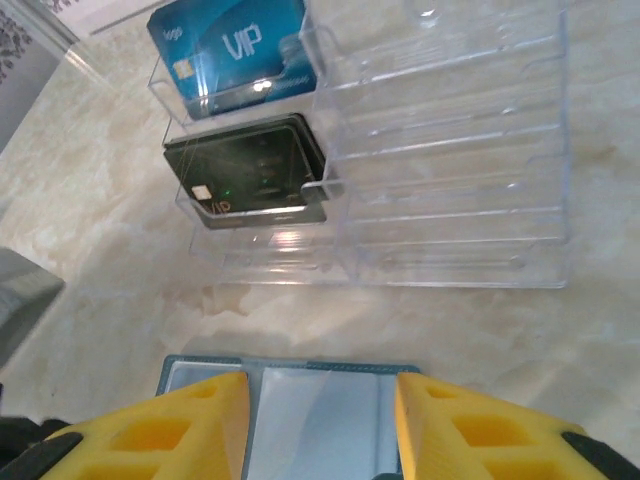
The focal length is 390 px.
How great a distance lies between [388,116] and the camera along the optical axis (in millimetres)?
259

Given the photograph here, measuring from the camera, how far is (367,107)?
0.891ft

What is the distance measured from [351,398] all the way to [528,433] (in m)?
0.123

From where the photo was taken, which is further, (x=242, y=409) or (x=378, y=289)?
(x=378, y=289)

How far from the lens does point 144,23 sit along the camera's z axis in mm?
552

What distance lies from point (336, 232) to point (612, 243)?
134 millimetres

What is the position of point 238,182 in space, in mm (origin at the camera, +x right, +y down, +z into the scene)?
(-44, -33, 213)

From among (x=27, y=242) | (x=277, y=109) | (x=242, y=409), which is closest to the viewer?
(x=242, y=409)

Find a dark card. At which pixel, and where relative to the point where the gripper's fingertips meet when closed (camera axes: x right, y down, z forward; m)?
(251, 170), offset (-0.036, -0.074, 0.111)

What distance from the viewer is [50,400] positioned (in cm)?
28.0

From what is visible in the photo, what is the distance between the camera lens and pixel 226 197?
224 mm

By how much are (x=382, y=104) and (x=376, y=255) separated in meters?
0.114

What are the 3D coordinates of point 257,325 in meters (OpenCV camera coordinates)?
(-0.037, 0.047, 0.230)

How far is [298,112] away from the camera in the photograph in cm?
17.9

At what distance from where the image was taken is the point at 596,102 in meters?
0.199

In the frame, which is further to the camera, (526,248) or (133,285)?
(133,285)

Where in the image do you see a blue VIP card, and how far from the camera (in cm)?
(231, 45), 19.4 cm

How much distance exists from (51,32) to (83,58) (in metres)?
0.138

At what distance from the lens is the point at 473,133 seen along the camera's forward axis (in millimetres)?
224
